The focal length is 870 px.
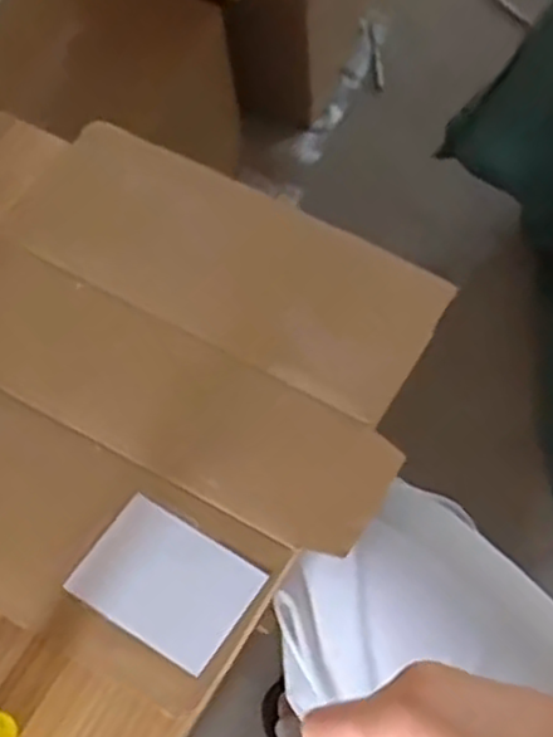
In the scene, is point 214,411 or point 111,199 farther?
point 111,199

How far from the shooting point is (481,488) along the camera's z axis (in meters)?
1.287

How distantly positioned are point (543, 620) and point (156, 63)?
1.069m

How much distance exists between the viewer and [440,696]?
0.334 m

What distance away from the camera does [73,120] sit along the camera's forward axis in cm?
146.7

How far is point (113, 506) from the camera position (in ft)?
1.973

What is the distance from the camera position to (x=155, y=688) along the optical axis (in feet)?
1.751

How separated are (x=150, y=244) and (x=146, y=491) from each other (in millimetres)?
197

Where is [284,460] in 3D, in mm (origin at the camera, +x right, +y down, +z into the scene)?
(6, 65, 603)

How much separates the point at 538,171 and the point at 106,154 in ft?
2.060

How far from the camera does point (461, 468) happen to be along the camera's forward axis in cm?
128.7

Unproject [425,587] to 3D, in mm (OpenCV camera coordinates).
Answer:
(98, 144, 553)

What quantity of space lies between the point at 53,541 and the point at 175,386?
13.8 cm

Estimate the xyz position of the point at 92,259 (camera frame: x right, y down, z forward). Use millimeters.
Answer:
(-136, -76, 700)

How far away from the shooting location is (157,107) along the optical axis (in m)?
1.403

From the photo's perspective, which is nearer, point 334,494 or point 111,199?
point 334,494

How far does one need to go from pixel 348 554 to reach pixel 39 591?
204 mm

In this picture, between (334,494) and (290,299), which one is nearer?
(334,494)

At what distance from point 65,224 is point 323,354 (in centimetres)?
22.8

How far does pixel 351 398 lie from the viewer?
2.045ft

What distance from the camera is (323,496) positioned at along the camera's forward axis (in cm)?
58.7
